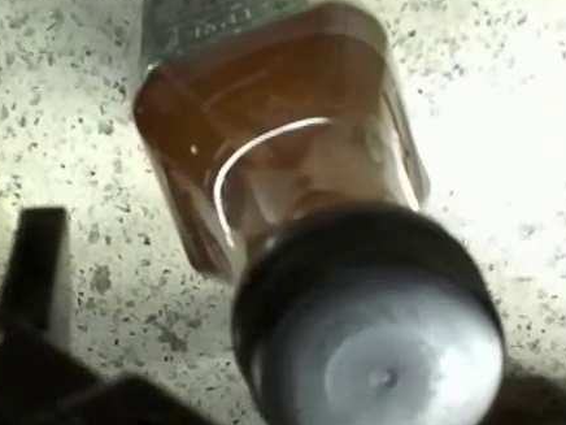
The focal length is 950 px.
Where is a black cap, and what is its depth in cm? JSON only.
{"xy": [370, 339], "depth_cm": 14.4}
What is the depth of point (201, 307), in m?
0.379
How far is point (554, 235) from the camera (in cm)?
37.3
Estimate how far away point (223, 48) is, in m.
0.217
